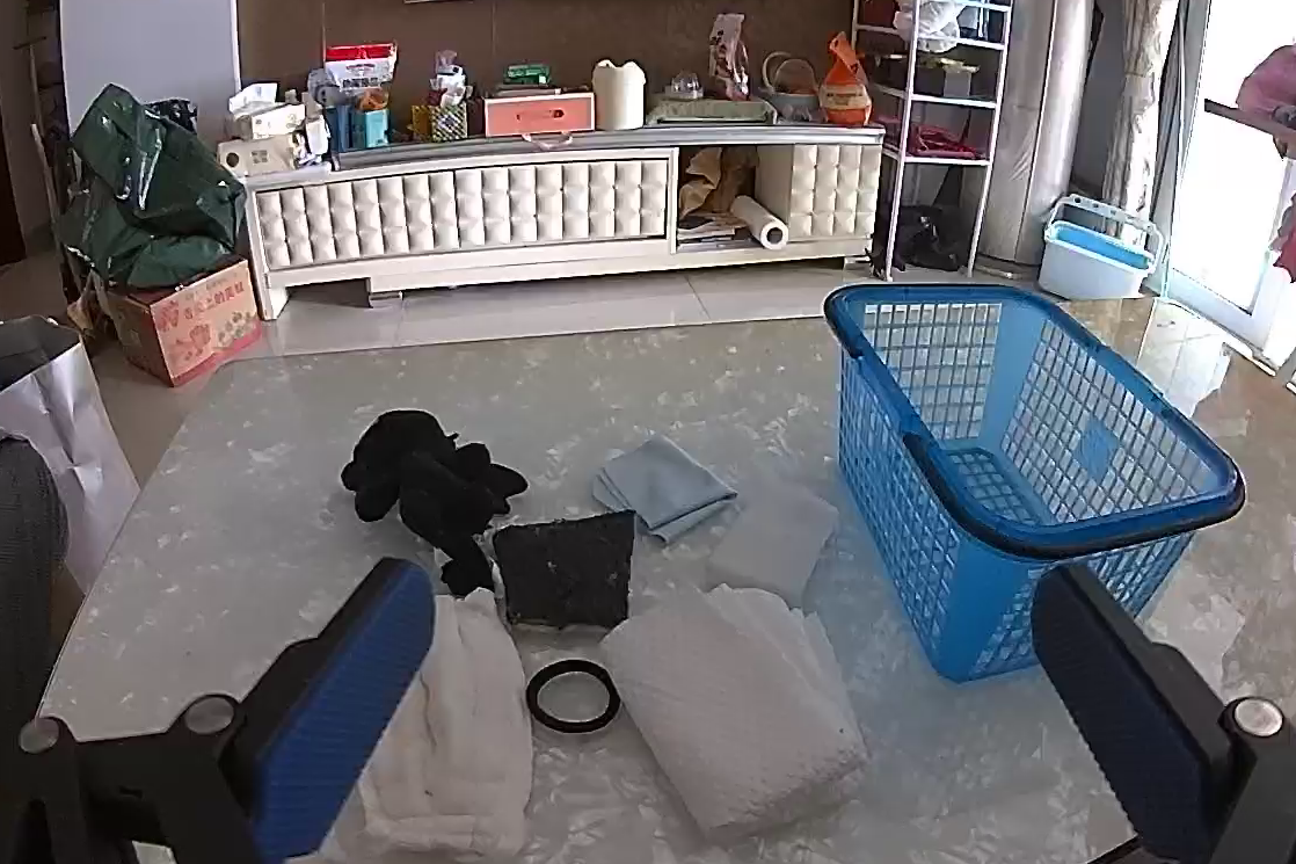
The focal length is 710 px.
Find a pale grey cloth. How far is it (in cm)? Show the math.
Position in the image: (776, 537)
Opposite edges: (732, 522), (817, 563)
Span in pixels = √((817 − 732)² + (563 − 522)²) = 94 px
Actual span ≈ 5.8 cm
Distance from the camera = focal length × actual span ÷ span in pixels = 710 × 5.8 ÷ 94 = 43.8 cm
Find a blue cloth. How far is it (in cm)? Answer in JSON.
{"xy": [662, 488], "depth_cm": 47.6}
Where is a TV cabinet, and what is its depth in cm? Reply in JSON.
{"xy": [555, 210], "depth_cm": 168.5}
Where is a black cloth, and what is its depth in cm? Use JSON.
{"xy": [566, 571], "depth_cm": 39.8}
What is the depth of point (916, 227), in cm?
203.8
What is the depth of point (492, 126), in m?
1.53
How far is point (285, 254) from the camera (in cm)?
150.9
